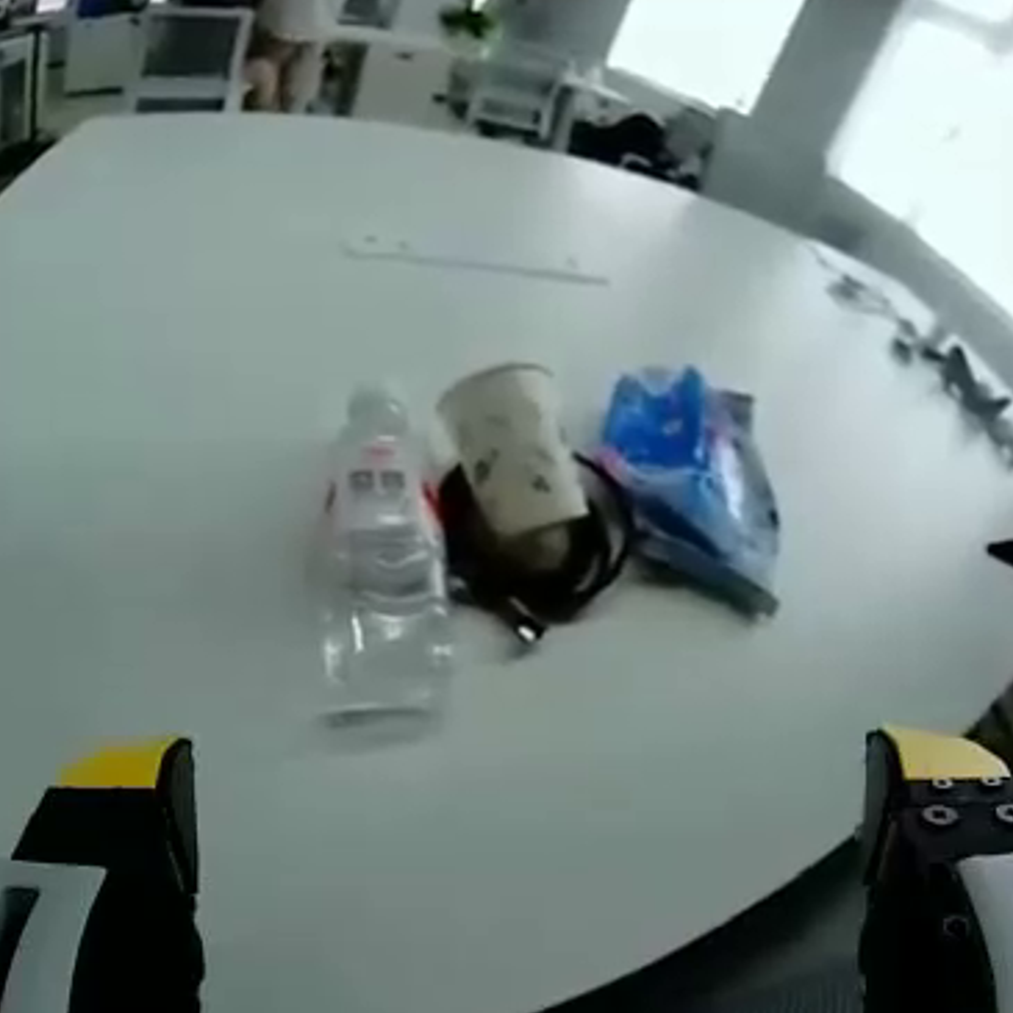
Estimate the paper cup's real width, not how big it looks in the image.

2.0 inches

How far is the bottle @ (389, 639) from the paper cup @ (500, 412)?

4.8 inches

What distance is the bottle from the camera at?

10.6 inches

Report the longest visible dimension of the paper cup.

3.3 inches

